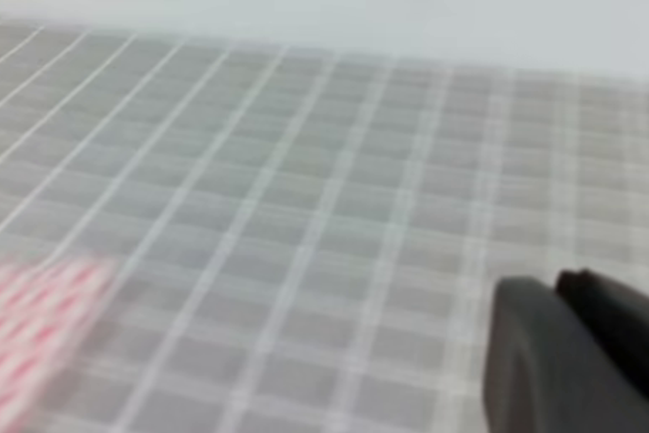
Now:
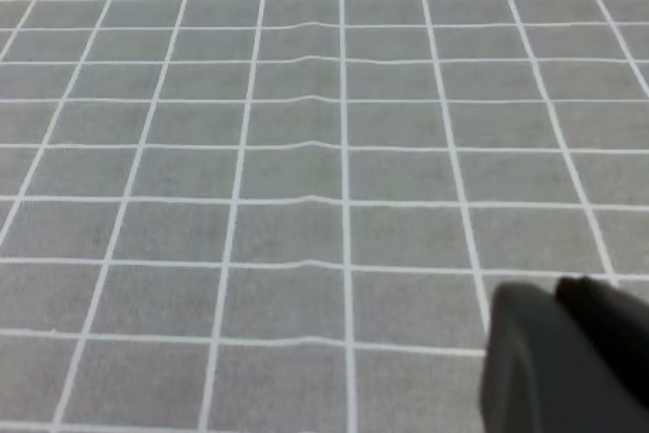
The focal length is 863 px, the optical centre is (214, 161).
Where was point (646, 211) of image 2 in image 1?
out of view
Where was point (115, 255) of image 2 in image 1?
out of view
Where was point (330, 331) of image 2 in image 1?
out of view
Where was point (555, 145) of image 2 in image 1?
out of view
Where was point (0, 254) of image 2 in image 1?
out of view
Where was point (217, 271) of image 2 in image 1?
out of view
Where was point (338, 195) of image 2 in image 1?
out of view
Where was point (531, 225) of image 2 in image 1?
out of view
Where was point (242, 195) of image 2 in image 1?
out of view
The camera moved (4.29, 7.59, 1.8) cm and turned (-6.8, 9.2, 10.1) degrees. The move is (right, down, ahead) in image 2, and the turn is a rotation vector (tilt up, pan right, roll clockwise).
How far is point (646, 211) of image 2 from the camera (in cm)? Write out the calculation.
In image 1: out of view, so can't triangulate
Depth by eye ≈ 34.2 cm
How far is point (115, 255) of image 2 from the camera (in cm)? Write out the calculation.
In image 1: out of view, so can't triangulate
Depth by eye ≈ 34.0 cm
